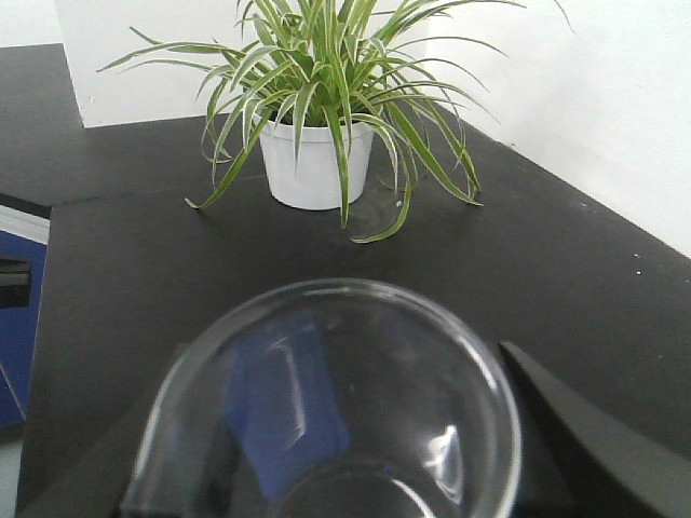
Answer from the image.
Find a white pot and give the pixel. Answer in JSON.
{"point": [319, 162]}
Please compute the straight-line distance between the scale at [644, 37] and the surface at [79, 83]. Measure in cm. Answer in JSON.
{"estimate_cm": null}
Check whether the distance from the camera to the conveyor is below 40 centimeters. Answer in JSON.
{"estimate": null}
